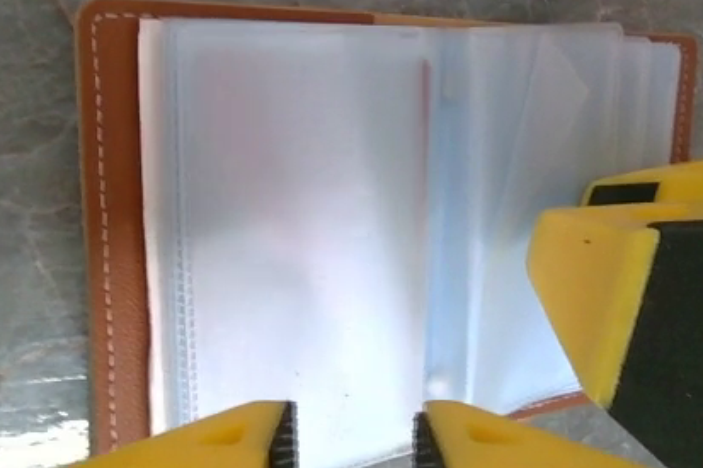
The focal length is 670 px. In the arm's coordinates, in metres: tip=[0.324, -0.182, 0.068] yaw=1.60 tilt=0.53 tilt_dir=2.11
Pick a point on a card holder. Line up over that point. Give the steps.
Card holder: at (116, 286)
Spot straight below the gripper: (249, 316)
Error right in the image ≈ -0.025 m
Error up in the image ≈ 0.009 m
Image right, in the arm's axes = (cos(yaw), sin(yaw)) = (cos(1.60), sin(1.60)) = (-0.029, 1.000)
Image up, in the arm's axes = (-sin(yaw), cos(yaw)) = (-1.000, -0.029)
Move = error right · image right + error up · image up = -0.025 · (-0.029, 1.000) + 0.009 · (-1.000, -0.029) = (-0.008, -0.025) m
Goal = tip + move = (0.324, -0.182) + (-0.008, -0.025) = (0.316, -0.207) m
Length of the move = √((-0.008)² + (-0.025)²) = 0.026 m
Lined up to begin with (within 0.02 m)? 0.026 ≥ 0.02, so no
